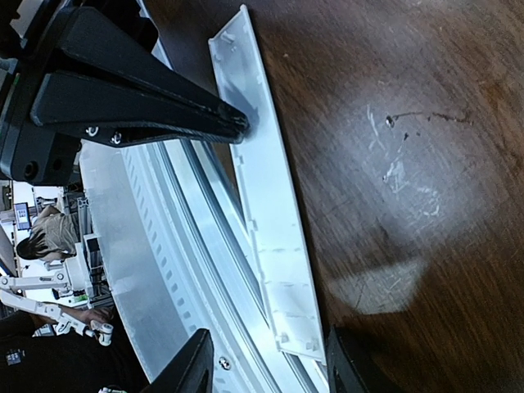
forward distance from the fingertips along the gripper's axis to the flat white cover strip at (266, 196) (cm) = 3.5
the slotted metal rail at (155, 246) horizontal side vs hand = left
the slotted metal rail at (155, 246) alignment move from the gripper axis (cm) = left 9.1 and down 3.6
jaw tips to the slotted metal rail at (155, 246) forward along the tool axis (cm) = 11.4
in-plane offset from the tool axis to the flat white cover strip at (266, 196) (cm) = left 0.2 and up 4.3
